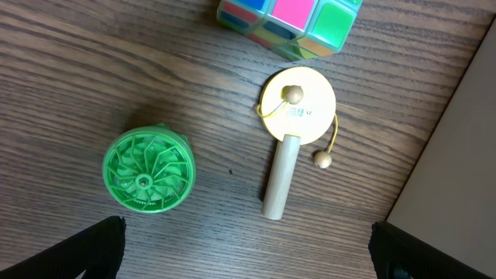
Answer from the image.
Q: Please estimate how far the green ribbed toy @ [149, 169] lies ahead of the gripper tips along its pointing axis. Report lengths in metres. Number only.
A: 0.049
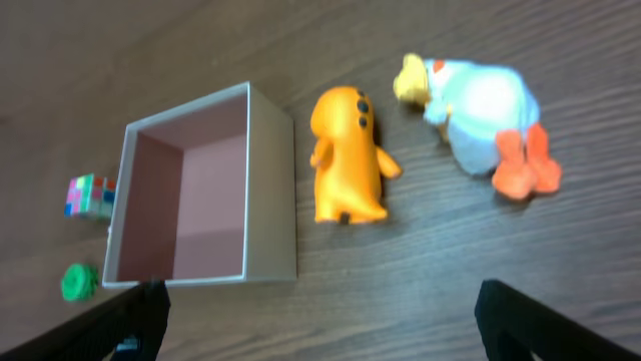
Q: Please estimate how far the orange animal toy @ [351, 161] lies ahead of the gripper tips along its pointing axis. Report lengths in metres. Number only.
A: 0.202
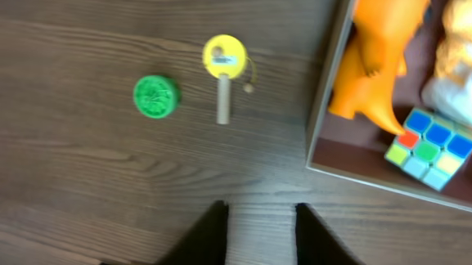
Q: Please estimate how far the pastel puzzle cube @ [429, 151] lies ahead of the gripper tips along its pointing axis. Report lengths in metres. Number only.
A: 0.134
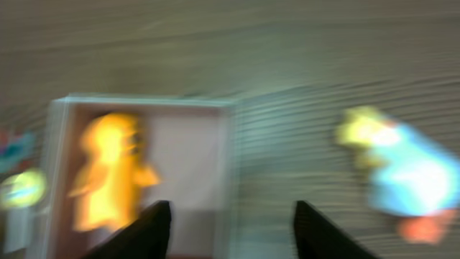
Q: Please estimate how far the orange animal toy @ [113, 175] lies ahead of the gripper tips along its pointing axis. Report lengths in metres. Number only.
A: 0.155
